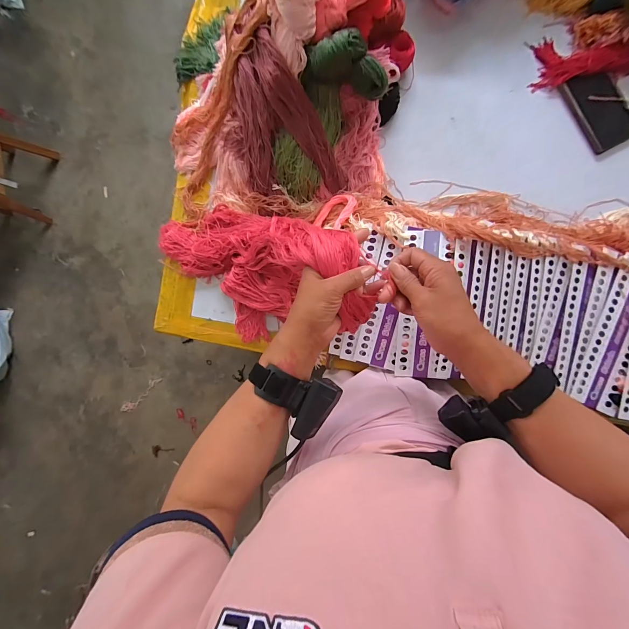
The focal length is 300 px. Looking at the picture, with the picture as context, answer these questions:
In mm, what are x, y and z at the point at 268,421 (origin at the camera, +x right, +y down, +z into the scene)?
(-50, 116, 328)

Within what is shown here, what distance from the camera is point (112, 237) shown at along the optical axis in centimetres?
140.2

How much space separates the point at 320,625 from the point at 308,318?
0.799 ft

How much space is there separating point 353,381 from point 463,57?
2.158 feet

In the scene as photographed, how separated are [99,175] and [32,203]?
39.4cm

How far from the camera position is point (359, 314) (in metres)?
0.374

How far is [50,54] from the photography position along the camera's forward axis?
1392 millimetres

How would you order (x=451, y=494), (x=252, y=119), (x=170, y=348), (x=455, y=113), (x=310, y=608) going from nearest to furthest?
(x=310, y=608), (x=451, y=494), (x=252, y=119), (x=455, y=113), (x=170, y=348)

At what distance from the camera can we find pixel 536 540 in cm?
16.1

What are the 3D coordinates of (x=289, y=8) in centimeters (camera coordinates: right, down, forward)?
(-3.5, -42.4, 42.1)

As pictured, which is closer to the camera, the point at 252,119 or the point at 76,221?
the point at 252,119

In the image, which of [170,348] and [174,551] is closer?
[174,551]

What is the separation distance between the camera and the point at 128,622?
6.68 inches

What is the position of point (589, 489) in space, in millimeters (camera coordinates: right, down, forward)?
(239, 152, 263)

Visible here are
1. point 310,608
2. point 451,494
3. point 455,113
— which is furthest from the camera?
point 455,113

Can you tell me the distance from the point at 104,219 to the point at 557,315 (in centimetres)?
171.1

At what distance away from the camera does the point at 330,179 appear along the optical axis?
0.559m

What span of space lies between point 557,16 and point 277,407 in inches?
33.61

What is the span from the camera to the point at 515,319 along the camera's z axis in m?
0.463

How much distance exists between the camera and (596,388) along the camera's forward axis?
47.0 centimetres

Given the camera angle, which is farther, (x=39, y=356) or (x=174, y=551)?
(x=39, y=356)

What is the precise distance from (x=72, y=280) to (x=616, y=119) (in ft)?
6.157

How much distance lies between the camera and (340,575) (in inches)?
5.96
